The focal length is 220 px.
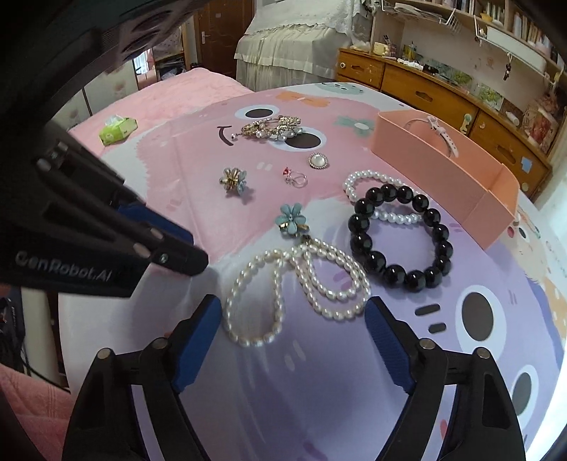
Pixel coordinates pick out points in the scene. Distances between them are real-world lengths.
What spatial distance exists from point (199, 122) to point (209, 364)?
32.7 cm

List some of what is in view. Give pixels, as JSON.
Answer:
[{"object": "black bead bracelet", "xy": [400, 236]}]

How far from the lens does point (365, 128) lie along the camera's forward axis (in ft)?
0.87

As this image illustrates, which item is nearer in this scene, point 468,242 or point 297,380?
point 297,380

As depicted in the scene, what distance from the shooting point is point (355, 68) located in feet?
2.80

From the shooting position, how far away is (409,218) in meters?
0.16

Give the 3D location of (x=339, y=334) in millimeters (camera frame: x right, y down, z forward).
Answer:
(26, 51, 114)

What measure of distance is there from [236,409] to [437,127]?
0.30 metres

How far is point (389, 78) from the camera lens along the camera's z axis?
73.0 cm

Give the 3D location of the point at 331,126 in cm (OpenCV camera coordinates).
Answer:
(5.2, -15.8, 26.1)

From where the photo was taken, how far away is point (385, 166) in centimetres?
20.9

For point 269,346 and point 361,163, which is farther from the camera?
point 361,163

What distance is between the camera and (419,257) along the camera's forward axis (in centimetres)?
14.4

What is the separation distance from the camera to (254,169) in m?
0.20

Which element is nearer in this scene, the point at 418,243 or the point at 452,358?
the point at 452,358

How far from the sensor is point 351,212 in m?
0.17

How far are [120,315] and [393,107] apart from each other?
0.53 m

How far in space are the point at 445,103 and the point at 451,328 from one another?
919mm
